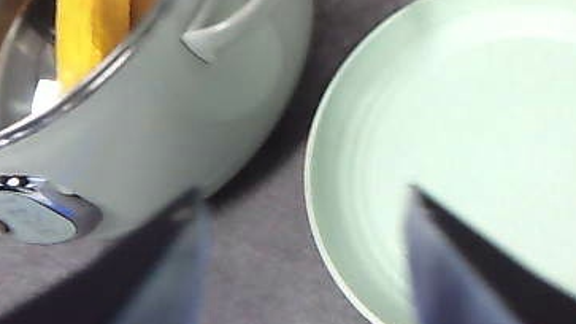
From the camera's perspective, does the hand sit right or left of the steamer located at x=213, y=84?
a: left
b: right
Answer: b
In the image, should the steamer located at x=213, y=84 move up or down to reach the plate located at x=532, y=150?
a: down
b: up
Answer: a
quick one: does the plate located at x=532, y=150 have to move left or right to line up with the gripper?
a: left
b: right
Answer: a
